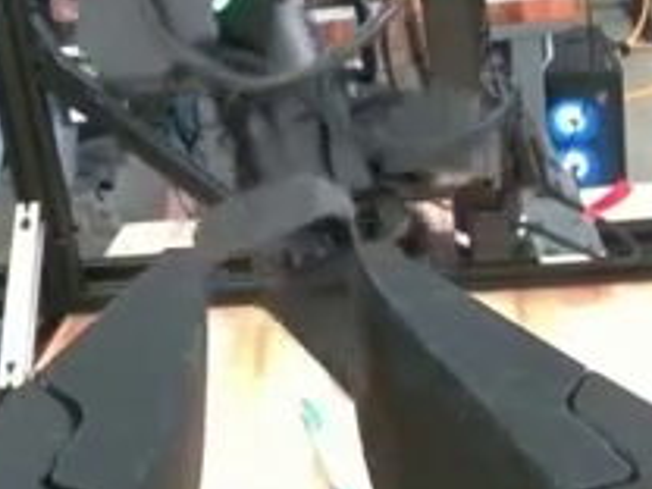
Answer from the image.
Prompt: I want to know how far the spot at pixel column 192, row 293 is from the camera. Reply in plain English.
Response: The estimated depth of the spot at pixel column 192, row 293 from the camera is 93 mm.

Prompt: Distance between the spot at pixel column 98, row 108 and the spot at pixel column 559, row 70 please
Reply in plain English.
Response: The 3D distance between the spot at pixel column 98, row 108 and the spot at pixel column 559, row 70 comes to 1736 mm.

Prompt: Estimate the camera's range to the spot at pixel column 98, row 108. Reply in plain English.
Response: Looking through the camera, the spot at pixel column 98, row 108 is about 790 mm away.

Prompt: How far does the spot at pixel column 559, row 70 lie from the point of view of this shot? Reply in plain English.
Response: The camera sees the spot at pixel column 559, row 70 at a depth of 2351 mm.

Prompt: If you measured straight from the spot at pixel column 89, row 452 to the spot at pixel column 192, row 293 with a ruler, what would you get? Reply in plain English.
Response: The spot at pixel column 89, row 452 and the spot at pixel column 192, row 293 sit about 30 mm from each other.

Prompt: distance from camera to the spot at pixel column 468, row 321? Reply in plain English.
Response: In this image, the depth of the spot at pixel column 468, row 321 is roughly 88 mm.

